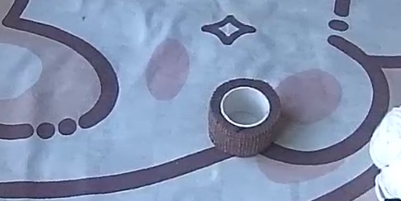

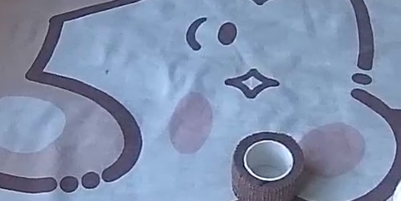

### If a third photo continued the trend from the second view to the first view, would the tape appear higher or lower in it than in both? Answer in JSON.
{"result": "higher"}

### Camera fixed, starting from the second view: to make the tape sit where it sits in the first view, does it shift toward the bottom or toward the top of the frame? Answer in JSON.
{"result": "toward the top"}

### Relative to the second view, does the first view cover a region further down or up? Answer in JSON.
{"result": "down"}

